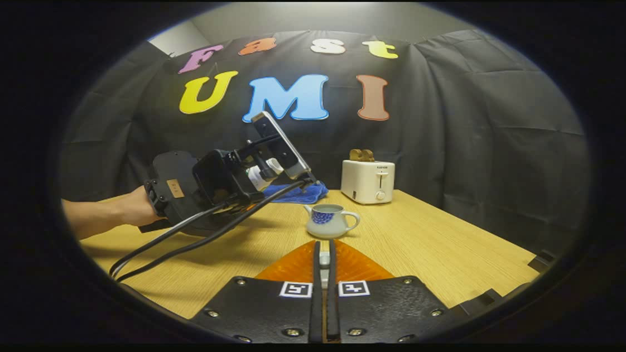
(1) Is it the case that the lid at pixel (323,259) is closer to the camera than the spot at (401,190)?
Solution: Yep
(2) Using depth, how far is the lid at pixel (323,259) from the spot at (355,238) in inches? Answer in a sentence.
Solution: I get 8.6 inches.
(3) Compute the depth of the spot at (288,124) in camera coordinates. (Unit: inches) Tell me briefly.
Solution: Maybe 26.0 inches.
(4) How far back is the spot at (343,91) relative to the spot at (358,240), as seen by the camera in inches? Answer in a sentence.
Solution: The spot at (343,91) is 14.1 inches farther back.
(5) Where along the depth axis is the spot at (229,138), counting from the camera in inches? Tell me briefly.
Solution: Close to 26.0 inches.
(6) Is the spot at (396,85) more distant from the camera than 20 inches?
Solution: Yep
